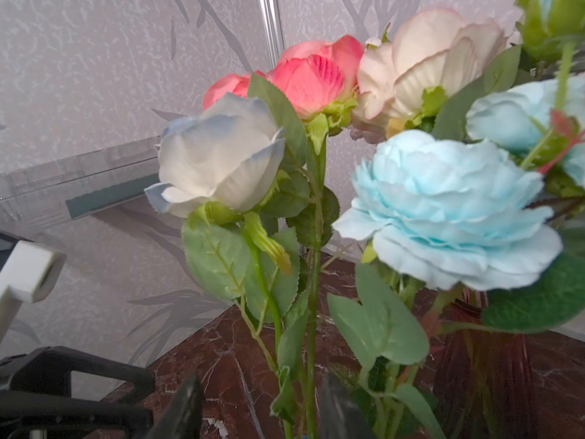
**Question:** What's the camera depth reading for the surface at (283,65)?
**Answer:** 21.7 centimeters.

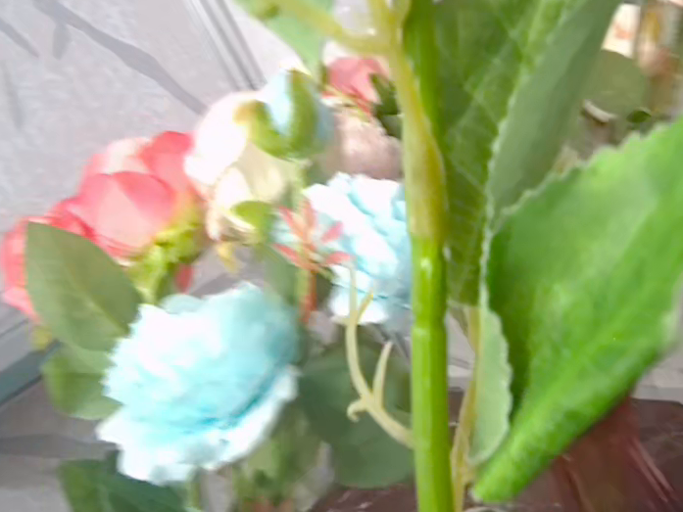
**Question:** What's the camera depth reading for the surface at (158,429)?
**Answer:** 22.4 centimeters.

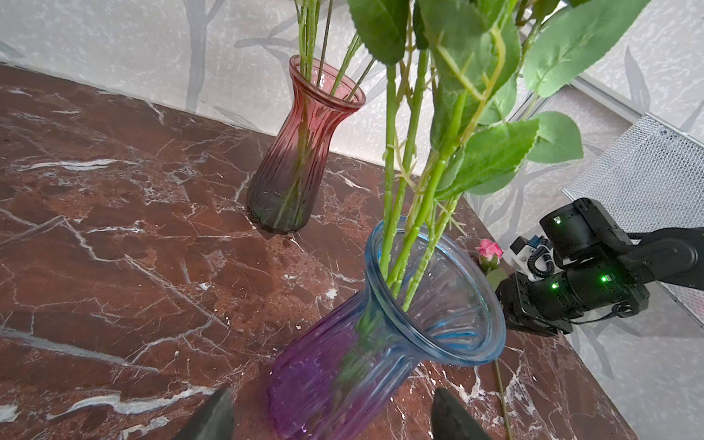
**Question:** What's the camera depth reading for the surface at (197,222)?
**Answer:** 40.0 centimeters.

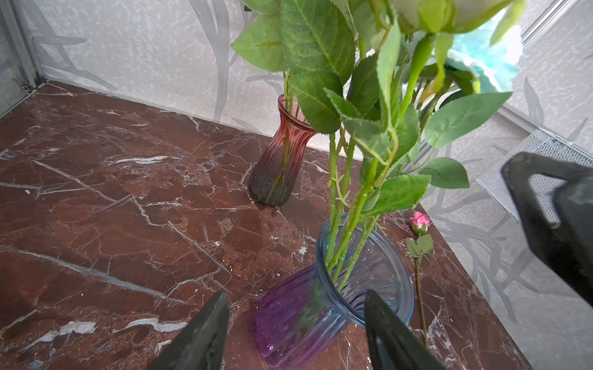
**Question:** What's the camera depth reading for the surface at (184,164)?
**Answer:** 46.2 centimeters.

